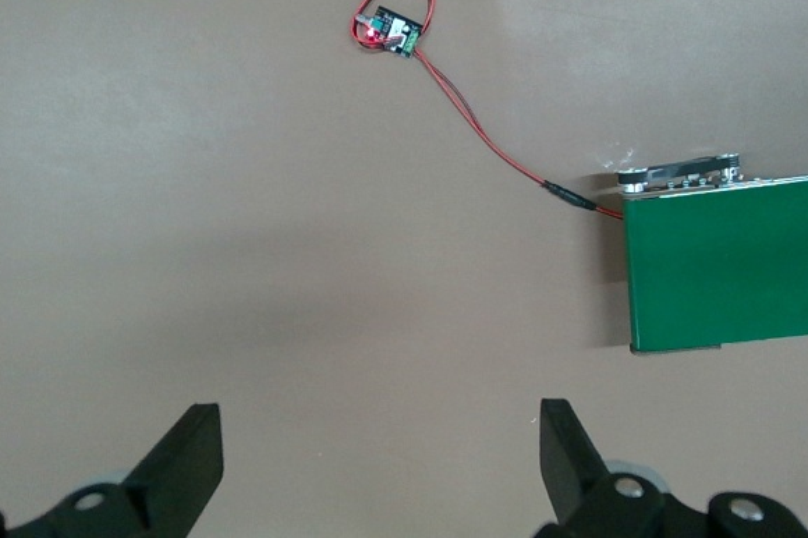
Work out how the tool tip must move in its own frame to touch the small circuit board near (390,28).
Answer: 18 millimetres to the left / 209 millimetres up / 392 millimetres forward.
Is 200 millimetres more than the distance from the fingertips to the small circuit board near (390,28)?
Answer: No.
